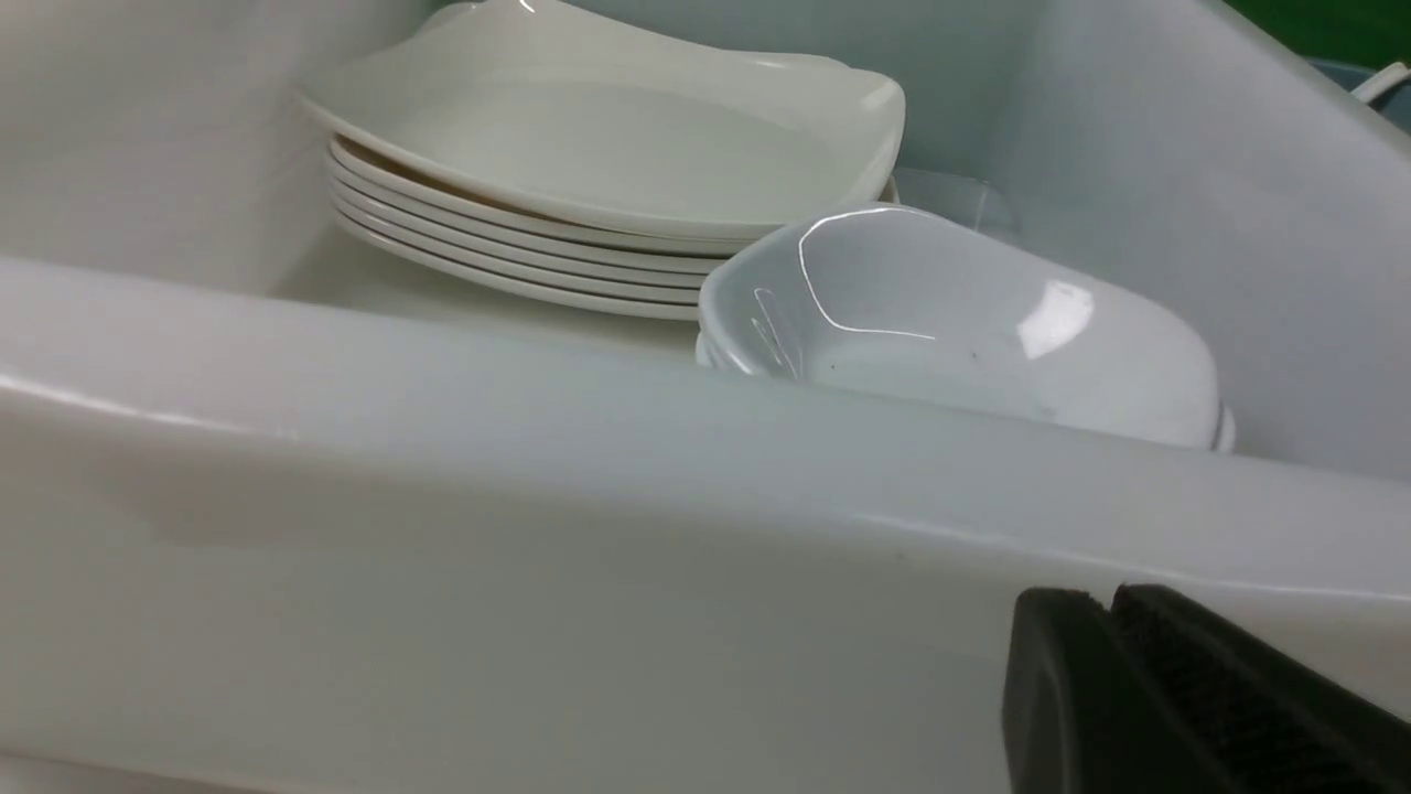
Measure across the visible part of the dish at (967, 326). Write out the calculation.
Physical span ≈ 13.3 cm
Edges: (716, 272), (1209, 354)
Apparent span = √((1209 − 716)² + (354 − 272)²) = 500 px
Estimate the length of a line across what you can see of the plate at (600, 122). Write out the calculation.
Physical span ≈ 23.8 cm
Edges: (353, 62), (883, 184)
Apparent span = √((883 − 353)² + (184 − 62)²) = 544 px
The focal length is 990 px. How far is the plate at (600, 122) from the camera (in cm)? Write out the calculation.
Depth = focal length × physical span ÷ apparent span = 990 × 23.8 ÷ 544 = 43.3 cm
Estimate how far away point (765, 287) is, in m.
0.28
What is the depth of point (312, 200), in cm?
42.0
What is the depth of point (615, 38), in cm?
54.3
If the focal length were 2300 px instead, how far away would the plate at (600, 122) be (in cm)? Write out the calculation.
Depth = focal length × physical span ÷ apparent span = 2300 × 23.8 ÷ 544 = 100.6 cm
